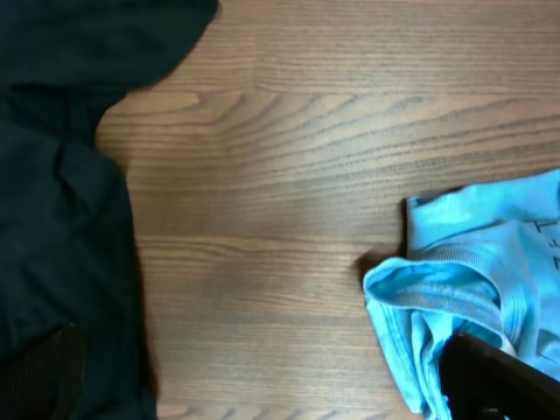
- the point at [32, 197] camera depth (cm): 27.6
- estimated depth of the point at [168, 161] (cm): 32.3
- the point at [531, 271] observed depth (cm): 28.5
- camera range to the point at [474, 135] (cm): 32.2
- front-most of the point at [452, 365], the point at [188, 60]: point at [452, 365]
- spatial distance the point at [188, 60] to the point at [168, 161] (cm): 8.7
